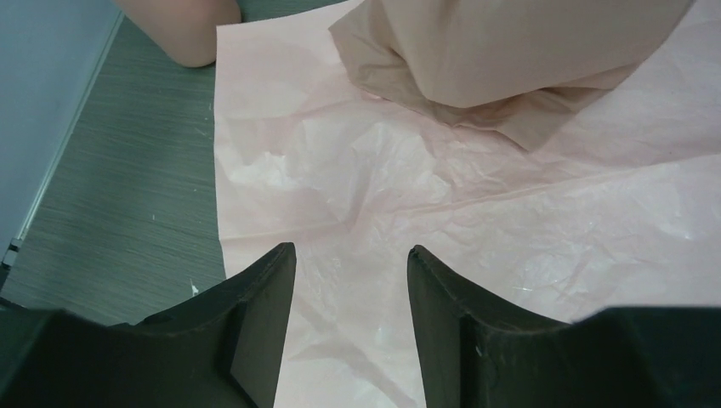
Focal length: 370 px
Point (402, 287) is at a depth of 0.368 metres.
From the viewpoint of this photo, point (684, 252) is 0.306 metres away.
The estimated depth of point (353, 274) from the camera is 0.385 metres.
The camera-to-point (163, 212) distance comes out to 0.480 metres.
